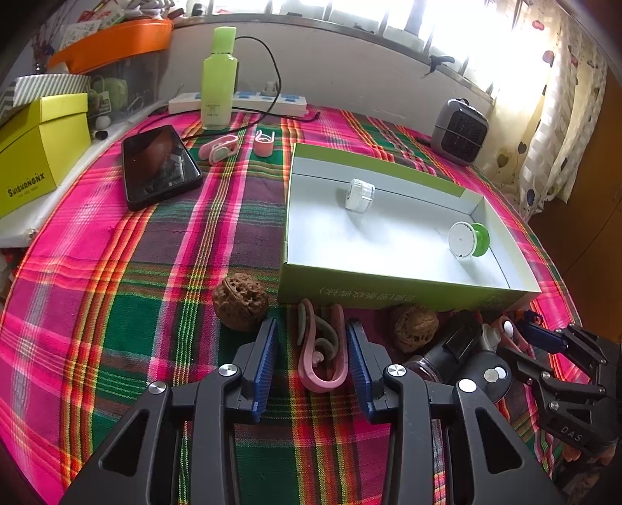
1. Give me the depth of the surface at (207, 298).
[A] 13.1 cm
[B] 27.0 cm
[C] 38.7 cm
[D] 18.8 cm
[A] 13.1 cm
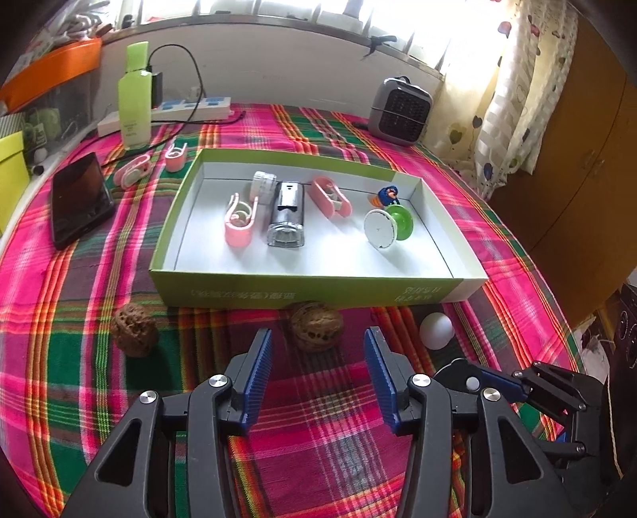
2. Give me the depth of the surface at (395, 126).
[A] 69.5 cm
[B] 13.3 cm
[C] 23.1 cm
[D] 40.0 cm
[D] 40.0 cm
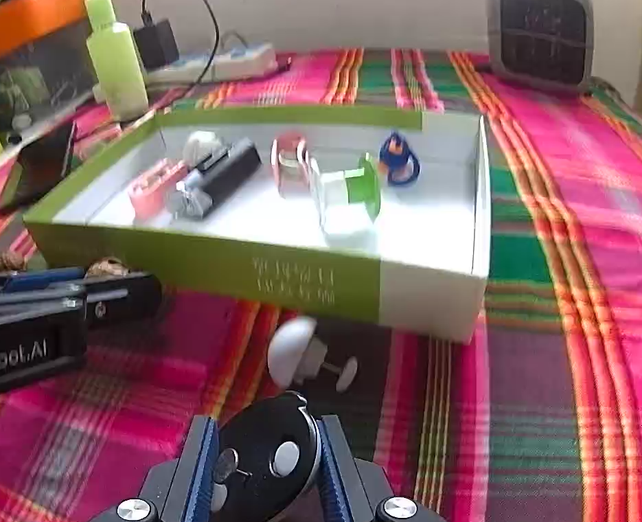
3. Give me the depth of the surface at (416, 373).
[A] 35.7 cm
[B] 55.1 cm
[C] 23.2 cm
[D] 15.0 cm
[D] 15.0 cm
